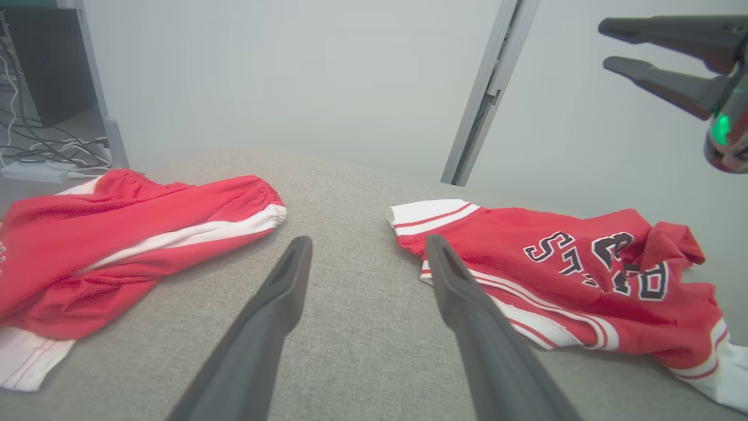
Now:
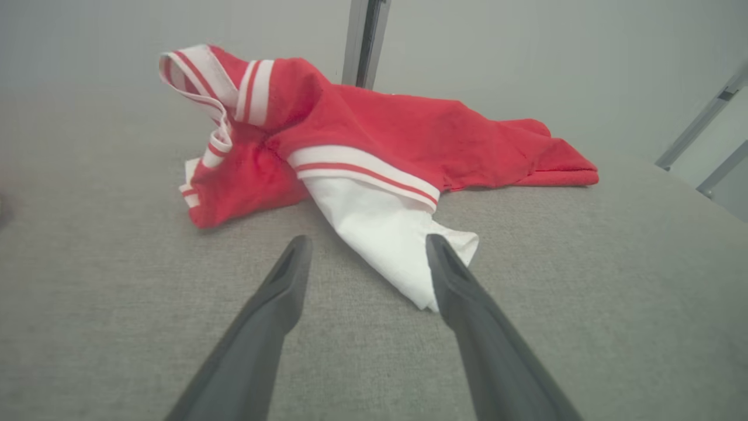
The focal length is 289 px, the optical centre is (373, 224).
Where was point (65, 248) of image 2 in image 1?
[323, 246]
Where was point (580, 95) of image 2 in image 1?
[676, 192]
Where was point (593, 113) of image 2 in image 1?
[690, 209]
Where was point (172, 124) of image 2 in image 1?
[355, 182]
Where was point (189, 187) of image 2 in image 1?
[397, 223]
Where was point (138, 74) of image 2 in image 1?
[301, 140]
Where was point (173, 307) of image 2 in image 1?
[388, 289]
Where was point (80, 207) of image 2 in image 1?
[323, 225]
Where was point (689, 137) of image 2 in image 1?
out of view
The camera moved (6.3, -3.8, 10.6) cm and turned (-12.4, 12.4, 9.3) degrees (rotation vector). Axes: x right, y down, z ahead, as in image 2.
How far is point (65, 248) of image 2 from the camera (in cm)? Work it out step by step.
Same point in image 1: (323, 246)
Lens distortion: too large to triangulate
Estimated depth: about 15.1 cm
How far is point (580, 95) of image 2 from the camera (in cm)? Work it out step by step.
Same point in image 1: (676, 192)
Lens distortion: too large to triangulate
Estimated depth: about 70.0 cm
